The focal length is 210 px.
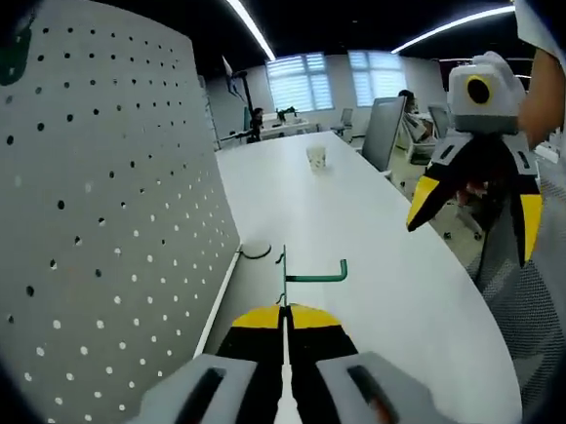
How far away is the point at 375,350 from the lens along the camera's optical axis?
0.520 feet

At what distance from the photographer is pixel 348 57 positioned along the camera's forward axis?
434.2cm

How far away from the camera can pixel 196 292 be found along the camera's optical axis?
21.0 cm

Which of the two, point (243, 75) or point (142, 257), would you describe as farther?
point (243, 75)

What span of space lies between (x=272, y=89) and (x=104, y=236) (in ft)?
19.29

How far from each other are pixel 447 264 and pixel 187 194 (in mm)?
362

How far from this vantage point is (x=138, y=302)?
0.405 feet

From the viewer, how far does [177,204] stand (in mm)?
199

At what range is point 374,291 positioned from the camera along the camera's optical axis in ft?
0.74

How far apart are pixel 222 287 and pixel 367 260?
0.707 ft

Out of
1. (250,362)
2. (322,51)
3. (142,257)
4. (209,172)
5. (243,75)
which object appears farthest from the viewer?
(322,51)

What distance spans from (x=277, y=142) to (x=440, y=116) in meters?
1.32

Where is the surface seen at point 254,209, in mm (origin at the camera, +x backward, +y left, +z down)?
(-507, 71, -7)

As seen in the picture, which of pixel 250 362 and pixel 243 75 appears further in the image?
pixel 243 75

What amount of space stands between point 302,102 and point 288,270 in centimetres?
565.9

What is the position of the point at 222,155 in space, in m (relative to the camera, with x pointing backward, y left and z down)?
(-1.487, 0.465, -0.430)

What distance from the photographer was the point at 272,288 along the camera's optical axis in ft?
0.89

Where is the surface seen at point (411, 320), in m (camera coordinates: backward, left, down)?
(-0.175, -0.143, 0.122)

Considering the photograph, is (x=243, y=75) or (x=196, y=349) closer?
(x=196, y=349)

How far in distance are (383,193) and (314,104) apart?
214.24 inches

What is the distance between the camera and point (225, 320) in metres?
0.23

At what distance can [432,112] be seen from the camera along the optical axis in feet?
3.69

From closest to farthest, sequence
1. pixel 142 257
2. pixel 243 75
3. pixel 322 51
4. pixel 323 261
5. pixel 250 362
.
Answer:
pixel 250 362 < pixel 142 257 < pixel 323 261 < pixel 243 75 < pixel 322 51
